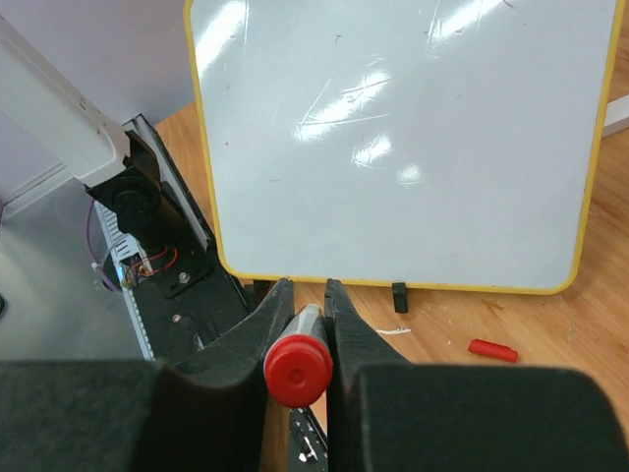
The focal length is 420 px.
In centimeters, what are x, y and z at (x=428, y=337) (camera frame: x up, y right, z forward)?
(-10.0, 11.3, 41.1)

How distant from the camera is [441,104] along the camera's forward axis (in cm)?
35.3

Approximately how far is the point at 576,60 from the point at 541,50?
0.027 meters

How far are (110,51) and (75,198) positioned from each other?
24.3cm

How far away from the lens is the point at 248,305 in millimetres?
493

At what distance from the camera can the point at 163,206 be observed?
0.522 metres

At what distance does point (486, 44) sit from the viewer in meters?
0.330

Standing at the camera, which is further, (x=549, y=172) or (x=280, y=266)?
(x=280, y=266)

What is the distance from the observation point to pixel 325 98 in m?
0.381

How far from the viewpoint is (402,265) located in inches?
16.05

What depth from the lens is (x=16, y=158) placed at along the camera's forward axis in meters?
0.715

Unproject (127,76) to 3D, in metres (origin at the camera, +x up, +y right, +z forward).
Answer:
(0.271, -0.317, 0.722)

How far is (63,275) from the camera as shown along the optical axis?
0.607 meters

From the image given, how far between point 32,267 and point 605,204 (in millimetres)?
758

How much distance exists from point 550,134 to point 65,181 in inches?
28.99

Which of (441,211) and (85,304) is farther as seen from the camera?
(85,304)

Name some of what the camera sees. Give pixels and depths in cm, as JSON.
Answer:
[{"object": "red-ended marker", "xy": [298, 366], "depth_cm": 7.0}]
